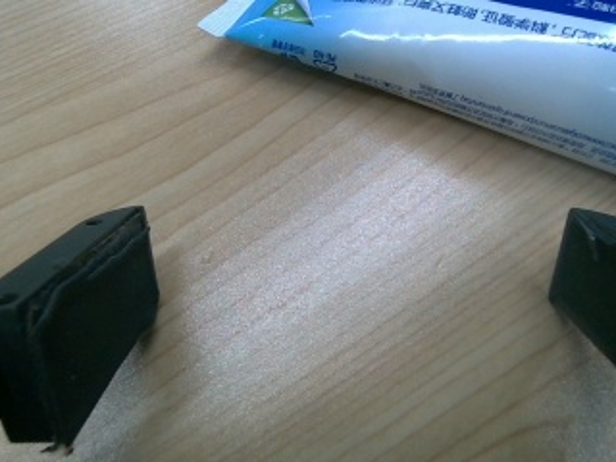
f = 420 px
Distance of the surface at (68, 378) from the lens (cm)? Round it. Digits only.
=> 6
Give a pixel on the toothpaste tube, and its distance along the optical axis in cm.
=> (516, 77), 10 cm
